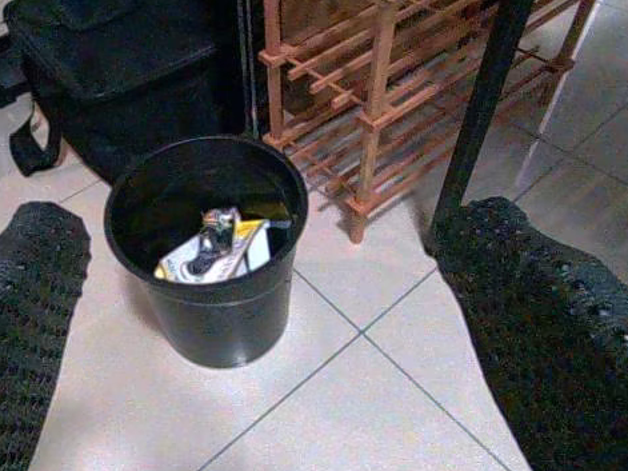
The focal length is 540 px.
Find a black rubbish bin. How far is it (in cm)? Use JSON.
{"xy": [222, 323], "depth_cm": 68.0}
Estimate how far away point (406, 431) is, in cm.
71.6
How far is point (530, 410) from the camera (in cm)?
7.8
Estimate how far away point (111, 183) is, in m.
1.035
